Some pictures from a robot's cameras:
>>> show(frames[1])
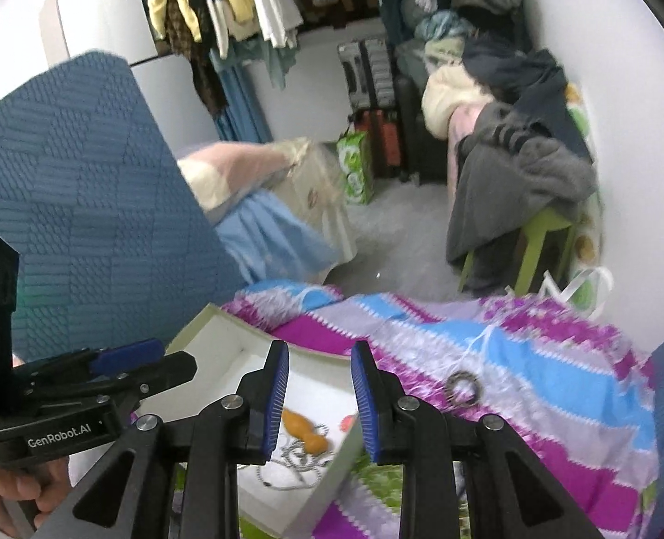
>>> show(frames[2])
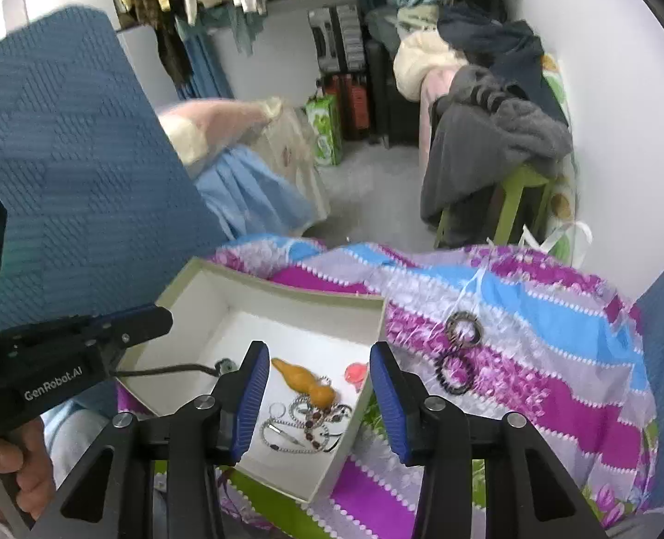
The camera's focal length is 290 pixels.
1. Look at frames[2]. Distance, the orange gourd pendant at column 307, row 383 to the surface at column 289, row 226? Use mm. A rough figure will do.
426 mm.
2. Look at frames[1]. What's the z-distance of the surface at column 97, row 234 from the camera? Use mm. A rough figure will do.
254 mm.
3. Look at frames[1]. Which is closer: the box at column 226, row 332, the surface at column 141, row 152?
The surface at column 141, row 152.
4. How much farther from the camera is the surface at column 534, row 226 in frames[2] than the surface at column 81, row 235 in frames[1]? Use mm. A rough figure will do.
475 mm.
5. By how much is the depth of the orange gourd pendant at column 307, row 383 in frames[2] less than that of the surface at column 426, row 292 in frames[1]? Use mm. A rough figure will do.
669 mm.
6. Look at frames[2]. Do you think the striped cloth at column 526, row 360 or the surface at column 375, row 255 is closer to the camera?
The striped cloth at column 526, row 360.
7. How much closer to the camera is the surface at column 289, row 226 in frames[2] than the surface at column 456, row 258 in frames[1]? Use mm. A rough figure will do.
228 mm.
